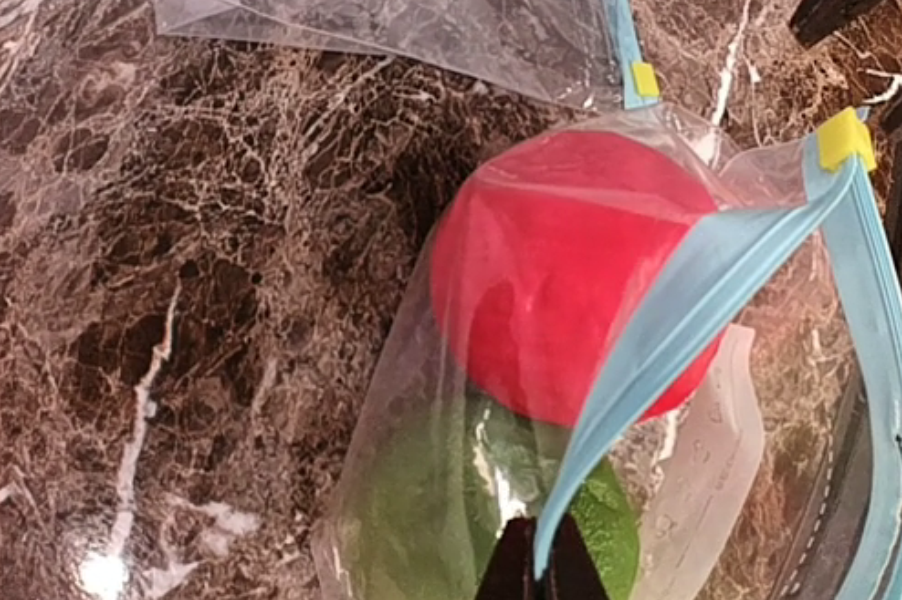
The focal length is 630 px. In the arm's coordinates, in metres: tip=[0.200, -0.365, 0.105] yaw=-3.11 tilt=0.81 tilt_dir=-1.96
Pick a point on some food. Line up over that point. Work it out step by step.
Food: pixel (466, 469)
Spot straight below the gripper: (470, 504)
Gap right in the image ≈ -0.001 m
Gap up in the image ≈ 0.008 m
Image right, in the arm's axes = (cos(yaw), sin(yaw)) = (cos(-3.11), sin(-3.11)) = (-1.000, -0.032)
Image up, in the arm's axes = (-sin(yaw), cos(yaw)) = (0.032, -1.000)
Move = gap right · image right + gap up · image up = -0.001 · (-1.000, -0.032) + 0.008 · (0.032, -1.000) = (0.001, -0.008) m
Target = tip + move = (0.200, -0.365) + (0.001, -0.008) = (0.201, -0.373) m
Length of the move = √(0.001² + (-0.008)²) = 0.008 m
Lined up to begin with (within 0.02 m)? 0.008 < 0.02, so yes
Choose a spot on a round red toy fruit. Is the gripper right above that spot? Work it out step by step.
Round red toy fruit: pixel (552, 243)
Spot straight below the gripper: (470, 504)
Gap right in the image ≈ 0.011 m
Gap up in the image ≈ 0.056 m
Image right, in the arm's axes = (cos(yaw), sin(yaw)) = (cos(-3.11), sin(-3.11)) = (-1.000, -0.032)
Image up, in the arm's axes = (-sin(yaw), cos(yaw)) = (0.032, -1.000)
Move = gap right · image right + gap up · image up = 0.011 · (-1.000, -0.032) + 0.056 · (0.032, -1.000) = (-0.009, -0.056) m
Target = tip + move = (0.200, -0.365) + (-0.009, -0.056) = (0.191, -0.421) m
Length of the move = √((-0.009)² + (-0.056)²) = 0.057 m
Lined up (within 0.02 m)? 0.057 ≥ 0.02, so no
